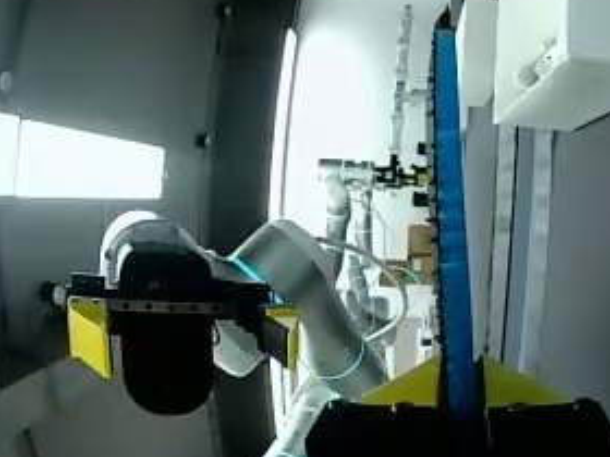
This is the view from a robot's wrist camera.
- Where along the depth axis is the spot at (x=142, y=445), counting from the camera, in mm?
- 3860 millimetres
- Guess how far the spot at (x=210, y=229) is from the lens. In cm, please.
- 532.4 centimetres
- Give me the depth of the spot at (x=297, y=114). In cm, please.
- 502.6 centimetres
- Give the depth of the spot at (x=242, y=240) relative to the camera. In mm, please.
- 5249 millimetres
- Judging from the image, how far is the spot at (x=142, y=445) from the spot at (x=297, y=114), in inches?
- 149.9 inches
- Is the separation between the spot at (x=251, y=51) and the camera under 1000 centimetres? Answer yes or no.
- yes
